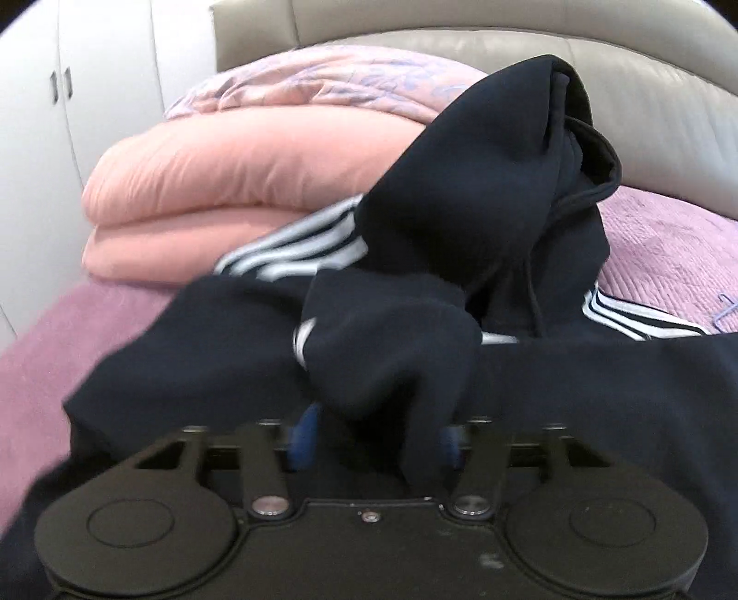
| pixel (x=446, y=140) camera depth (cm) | 23.0 |
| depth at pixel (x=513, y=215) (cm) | 22.3 |
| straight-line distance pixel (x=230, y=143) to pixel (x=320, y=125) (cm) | 9.5 |
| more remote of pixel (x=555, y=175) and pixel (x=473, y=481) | pixel (x=555, y=175) |
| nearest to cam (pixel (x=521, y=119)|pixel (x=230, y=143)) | pixel (x=521, y=119) |
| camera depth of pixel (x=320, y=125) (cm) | 27.7 |
